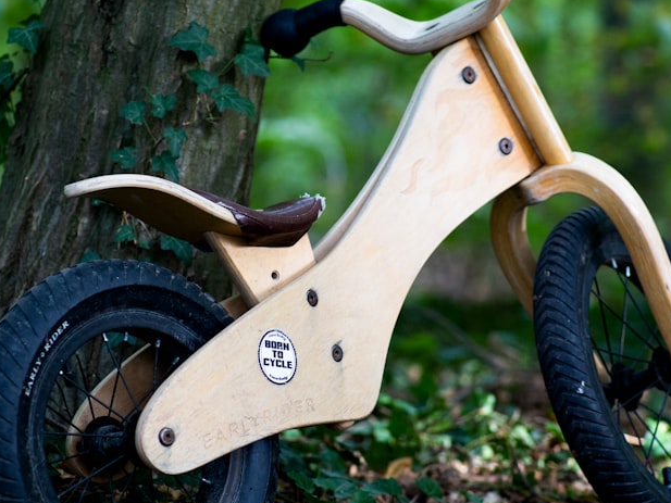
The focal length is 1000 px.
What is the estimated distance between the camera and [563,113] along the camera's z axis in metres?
7.07

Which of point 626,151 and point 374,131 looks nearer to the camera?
point 626,151

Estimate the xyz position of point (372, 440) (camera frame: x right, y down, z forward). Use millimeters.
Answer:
(117, 597, 3143)

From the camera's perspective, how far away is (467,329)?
17.0 ft

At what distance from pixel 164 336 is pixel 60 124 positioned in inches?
30.7

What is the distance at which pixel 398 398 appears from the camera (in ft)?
12.8

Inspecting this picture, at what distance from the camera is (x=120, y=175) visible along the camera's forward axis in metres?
2.05

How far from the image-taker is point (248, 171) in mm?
2766

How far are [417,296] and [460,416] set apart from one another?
2.91m

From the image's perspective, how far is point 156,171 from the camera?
101 inches

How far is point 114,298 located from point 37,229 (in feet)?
2.14

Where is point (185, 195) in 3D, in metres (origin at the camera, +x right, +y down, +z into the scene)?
(-0.31, -0.12, 2.09)

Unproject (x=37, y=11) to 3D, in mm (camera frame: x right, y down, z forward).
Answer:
(-953, -769, 3189)

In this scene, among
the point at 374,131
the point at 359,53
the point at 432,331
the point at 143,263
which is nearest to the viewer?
the point at 143,263

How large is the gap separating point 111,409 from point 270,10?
4.03 ft

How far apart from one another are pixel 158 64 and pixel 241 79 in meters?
0.24

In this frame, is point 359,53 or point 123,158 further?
point 359,53

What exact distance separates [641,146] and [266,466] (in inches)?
192

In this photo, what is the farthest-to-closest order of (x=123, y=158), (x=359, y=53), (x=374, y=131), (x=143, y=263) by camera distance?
(x=374, y=131) → (x=359, y=53) → (x=123, y=158) → (x=143, y=263)

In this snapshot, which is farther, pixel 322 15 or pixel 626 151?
pixel 626 151

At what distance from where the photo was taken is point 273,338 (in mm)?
2222

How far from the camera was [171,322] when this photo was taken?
7.08 ft

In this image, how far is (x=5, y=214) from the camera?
2.67 m
